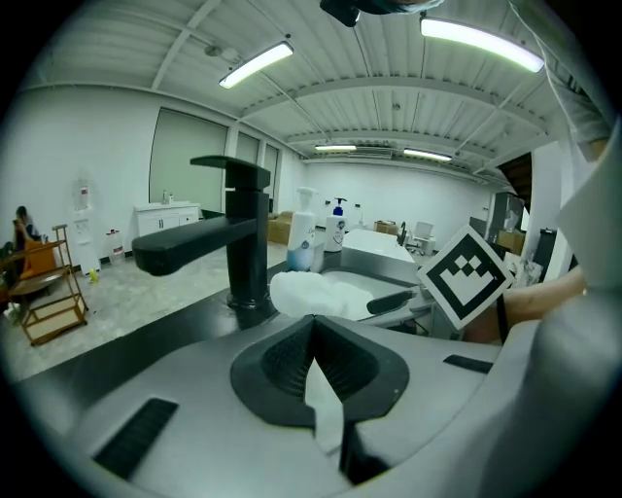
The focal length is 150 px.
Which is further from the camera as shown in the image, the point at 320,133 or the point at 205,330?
the point at 320,133

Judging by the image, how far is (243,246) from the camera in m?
0.171

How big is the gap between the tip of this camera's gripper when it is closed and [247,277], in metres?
0.113

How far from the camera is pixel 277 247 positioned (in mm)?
2904

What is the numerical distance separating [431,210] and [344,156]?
10.874 ft

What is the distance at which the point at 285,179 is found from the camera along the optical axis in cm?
462.8

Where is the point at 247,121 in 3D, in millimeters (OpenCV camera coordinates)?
(-1468, -2849, 2650)

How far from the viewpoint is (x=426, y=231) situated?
3.329m

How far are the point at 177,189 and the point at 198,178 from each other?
1.635 ft

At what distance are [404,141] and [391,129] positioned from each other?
0.417 m

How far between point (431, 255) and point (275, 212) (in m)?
5.017

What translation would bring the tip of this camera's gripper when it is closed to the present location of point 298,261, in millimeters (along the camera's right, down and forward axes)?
(-32, -21, 177)

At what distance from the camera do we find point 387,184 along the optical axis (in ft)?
14.085

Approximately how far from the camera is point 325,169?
5.140 m

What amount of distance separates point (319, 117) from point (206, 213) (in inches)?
123.85

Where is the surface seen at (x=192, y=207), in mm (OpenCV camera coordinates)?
(-1965, -615, 2033)

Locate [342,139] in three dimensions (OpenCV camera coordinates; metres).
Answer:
(0.894, -2.990, 3.633)

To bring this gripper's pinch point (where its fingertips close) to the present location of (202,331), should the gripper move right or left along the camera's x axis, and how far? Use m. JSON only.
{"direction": "left", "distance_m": 0.130}

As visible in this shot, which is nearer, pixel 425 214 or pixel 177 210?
pixel 177 210

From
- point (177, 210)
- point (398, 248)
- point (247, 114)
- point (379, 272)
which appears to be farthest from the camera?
point (247, 114)

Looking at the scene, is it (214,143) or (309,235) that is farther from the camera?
(214,143)

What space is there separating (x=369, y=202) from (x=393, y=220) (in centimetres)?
97.1

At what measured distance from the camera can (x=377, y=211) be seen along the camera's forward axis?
4.636m

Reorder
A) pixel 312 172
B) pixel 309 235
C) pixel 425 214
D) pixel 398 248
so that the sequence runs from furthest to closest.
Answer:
pixel 312 172 > pixel 425 214 > pixel 398 248 > pixel 309 235

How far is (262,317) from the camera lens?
0.169 metres

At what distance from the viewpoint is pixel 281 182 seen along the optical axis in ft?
14.735

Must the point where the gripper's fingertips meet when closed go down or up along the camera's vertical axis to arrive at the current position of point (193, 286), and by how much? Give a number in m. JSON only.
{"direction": "down", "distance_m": 0.404}
